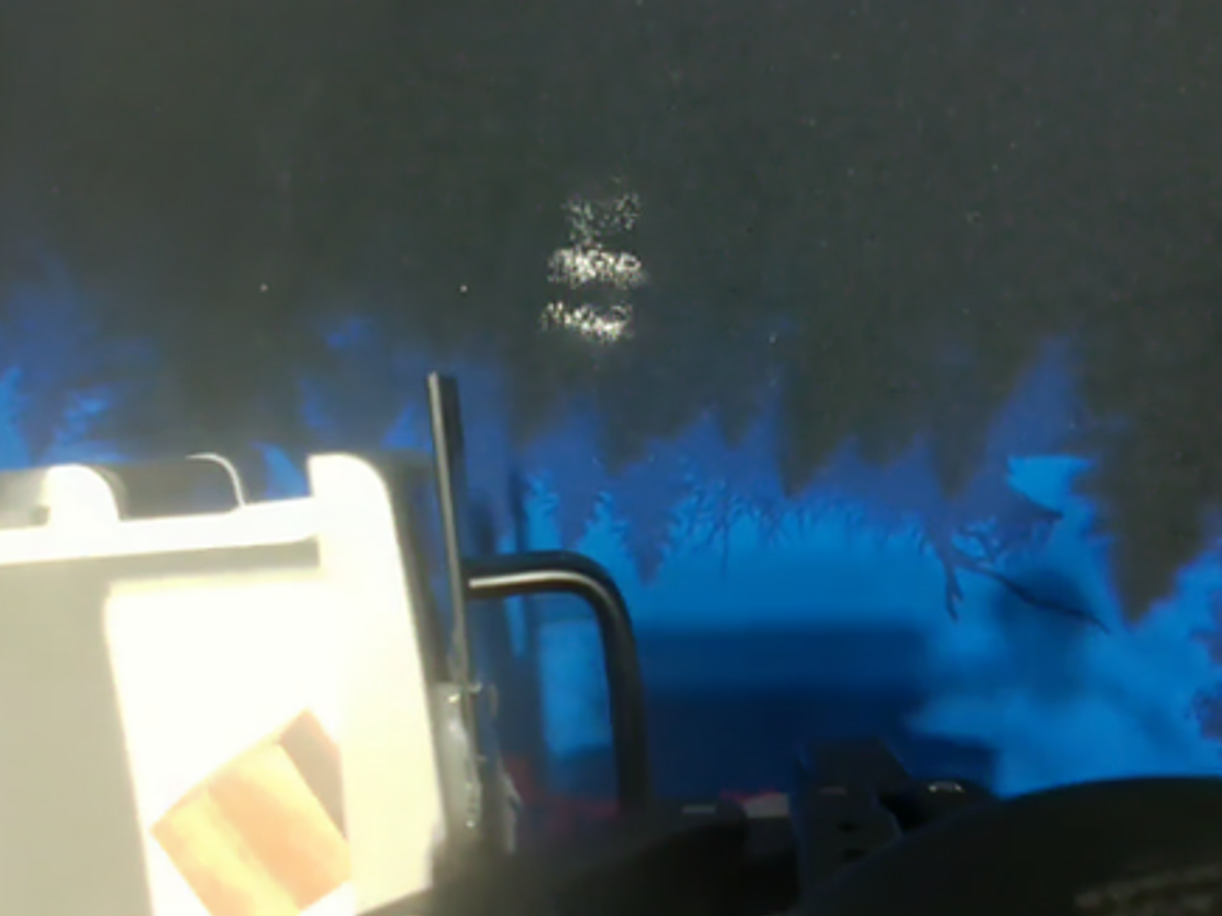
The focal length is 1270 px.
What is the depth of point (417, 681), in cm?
18.8
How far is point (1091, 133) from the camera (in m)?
0.376
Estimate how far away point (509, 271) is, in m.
0.372
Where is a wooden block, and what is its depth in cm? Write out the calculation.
Pixel: (254, 844)
Endpoints: (225, 764), (321, 896)
Span in the image = √((321 − 225)² + (896 − 764)²) = 163 px
True span ≈ 3.1 cm
Depth = focal length × true span / span in the image = 1270 × 3.1 / 163 = 24.2 cm
